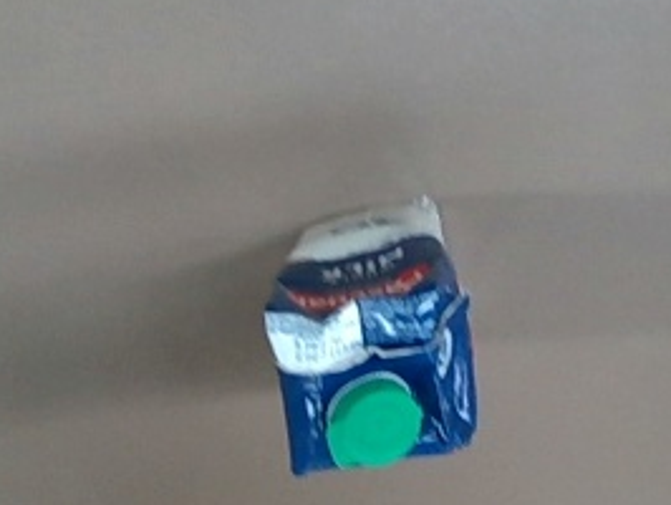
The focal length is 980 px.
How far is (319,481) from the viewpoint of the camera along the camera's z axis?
567 mm

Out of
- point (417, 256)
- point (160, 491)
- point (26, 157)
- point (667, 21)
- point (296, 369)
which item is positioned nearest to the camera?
point (296, 369)

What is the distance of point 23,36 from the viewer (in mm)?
514

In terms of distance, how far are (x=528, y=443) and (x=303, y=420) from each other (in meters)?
0.246

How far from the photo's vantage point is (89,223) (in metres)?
0.536

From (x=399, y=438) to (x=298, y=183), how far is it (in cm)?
21.1

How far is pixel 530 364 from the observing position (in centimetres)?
54.3

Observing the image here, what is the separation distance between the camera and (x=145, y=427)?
0.564 meters

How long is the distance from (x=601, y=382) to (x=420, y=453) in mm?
216

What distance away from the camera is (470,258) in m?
0.531

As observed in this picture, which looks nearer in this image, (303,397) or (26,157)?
(303,397)

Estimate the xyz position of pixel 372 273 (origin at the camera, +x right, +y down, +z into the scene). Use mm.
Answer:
(15, 8, 379)

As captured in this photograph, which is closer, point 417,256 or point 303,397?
point 303,397

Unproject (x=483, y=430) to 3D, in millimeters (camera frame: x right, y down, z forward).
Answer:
(85, 102, 555)

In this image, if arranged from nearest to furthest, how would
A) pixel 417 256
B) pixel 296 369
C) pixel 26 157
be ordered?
1. pixel 296 369
2. pixel 417 256
3. pixel 26 157

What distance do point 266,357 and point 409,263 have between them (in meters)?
0.193

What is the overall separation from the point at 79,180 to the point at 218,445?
16.8 centimetres

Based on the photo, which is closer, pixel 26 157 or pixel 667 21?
pixel 667 21

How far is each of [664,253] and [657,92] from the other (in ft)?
0.288

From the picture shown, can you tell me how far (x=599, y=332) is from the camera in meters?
0.537

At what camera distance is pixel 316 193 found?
0.526m

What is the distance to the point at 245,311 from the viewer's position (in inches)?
21.43

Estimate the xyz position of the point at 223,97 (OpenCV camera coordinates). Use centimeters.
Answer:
(-5.8, -8.1, 51.6)
